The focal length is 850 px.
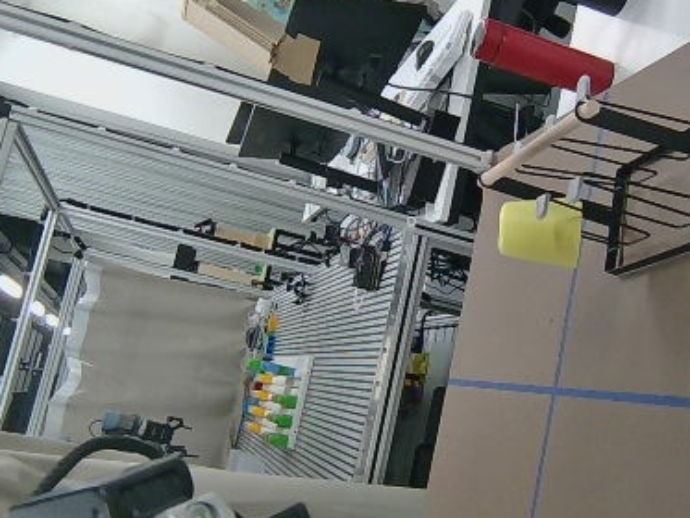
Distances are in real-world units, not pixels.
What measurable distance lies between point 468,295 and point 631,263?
525 millimetres

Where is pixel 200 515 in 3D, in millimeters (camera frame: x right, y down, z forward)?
(-52, 93, 315)

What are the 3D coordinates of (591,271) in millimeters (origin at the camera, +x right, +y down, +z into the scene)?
(302, 15, 1027)

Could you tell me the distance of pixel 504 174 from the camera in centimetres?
91.0

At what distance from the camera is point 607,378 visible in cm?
92.6

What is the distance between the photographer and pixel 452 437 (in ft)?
4.464

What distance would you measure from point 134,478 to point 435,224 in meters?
1.792

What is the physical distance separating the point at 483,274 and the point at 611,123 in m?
0.675

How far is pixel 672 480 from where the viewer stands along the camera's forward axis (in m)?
0.769

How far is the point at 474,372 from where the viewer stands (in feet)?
4.362

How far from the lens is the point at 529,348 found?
114.8 cm

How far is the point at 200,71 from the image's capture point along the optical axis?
1.350 meters

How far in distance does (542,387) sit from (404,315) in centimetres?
96.2

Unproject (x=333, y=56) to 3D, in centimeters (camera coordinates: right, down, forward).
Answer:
(-2.7, -53.6, 228.8)

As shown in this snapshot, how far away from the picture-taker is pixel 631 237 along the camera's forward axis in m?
0.941

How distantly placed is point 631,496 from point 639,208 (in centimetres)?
32.1

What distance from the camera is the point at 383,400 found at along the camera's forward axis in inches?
78.91
